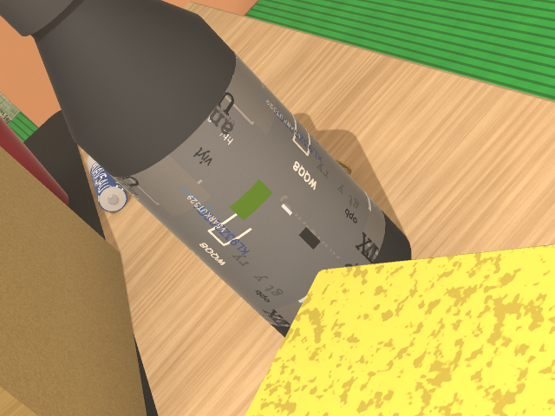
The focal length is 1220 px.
Need to know the nearer one: the battery located at <107, 188> or the surface at <315, 336>. Pretty sure it's the surface at <315, 336>.
Which has the larger depth value, the surface at <496, 247> or the surface at <534, 32>? Looks like the surface at <534, 32>.
Looking at this photo, what's the depth of the surface at <538, 233>? Roughly is fine. It's 371 mm away.
What distance is the surface at <218, 102> from the camera at? Roughly is fine. It's 357 mm away.
